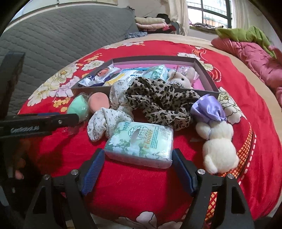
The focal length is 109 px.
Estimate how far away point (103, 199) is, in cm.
9.7
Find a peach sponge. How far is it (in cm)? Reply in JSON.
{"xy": [98, 102], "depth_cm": 16.8}
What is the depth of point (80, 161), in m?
0.13
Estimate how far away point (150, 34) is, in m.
1.31
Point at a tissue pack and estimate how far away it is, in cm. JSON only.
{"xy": [141, 144], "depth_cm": 11.5}
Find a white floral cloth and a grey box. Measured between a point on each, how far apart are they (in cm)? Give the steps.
White floral cloth: pixel (105, 121), depth ≈ 13.3 cm
Grey box: pixel (153, 58), depth ≈ 32.4 cm
Gap in the image plane ≈ 23.0 cm
Depth gap = 32.4 - 13.3 = 19.1 cm
Total distance = √(gap in the image plane² + depth gap²) = √(23.0² + 19.1²) = 29.9 cm
